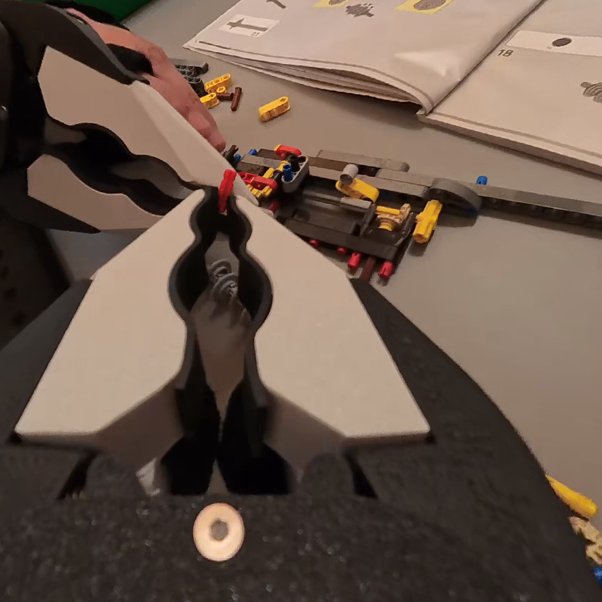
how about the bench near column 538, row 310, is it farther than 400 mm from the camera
No

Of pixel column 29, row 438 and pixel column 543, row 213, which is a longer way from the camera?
That would be pixel column 543, row 213.

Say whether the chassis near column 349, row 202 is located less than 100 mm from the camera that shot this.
No

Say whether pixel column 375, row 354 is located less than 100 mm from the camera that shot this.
Yes

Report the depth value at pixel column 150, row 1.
Approximately 442 mm.

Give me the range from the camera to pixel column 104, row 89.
138 mm, roughly.

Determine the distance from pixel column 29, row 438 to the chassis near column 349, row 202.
~197 mm

